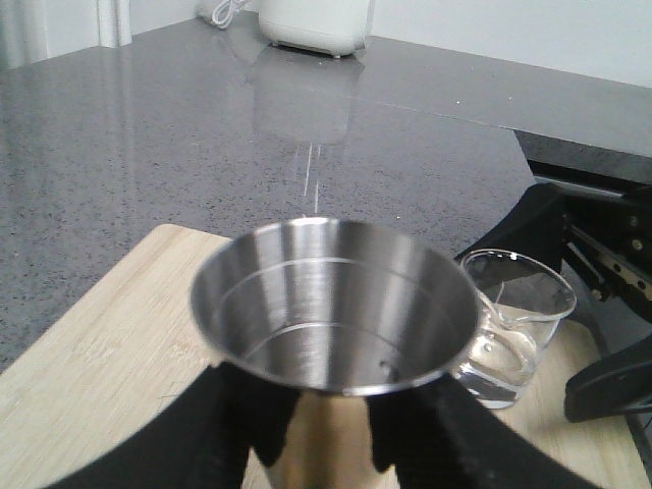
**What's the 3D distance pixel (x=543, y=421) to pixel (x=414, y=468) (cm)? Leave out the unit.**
18.0

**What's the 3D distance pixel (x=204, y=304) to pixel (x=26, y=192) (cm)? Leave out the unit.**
34.9

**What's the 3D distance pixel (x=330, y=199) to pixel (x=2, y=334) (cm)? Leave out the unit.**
26.5

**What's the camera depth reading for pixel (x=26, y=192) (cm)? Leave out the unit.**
38.0

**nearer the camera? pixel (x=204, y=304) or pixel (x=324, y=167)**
pixel (x=204, y=304)

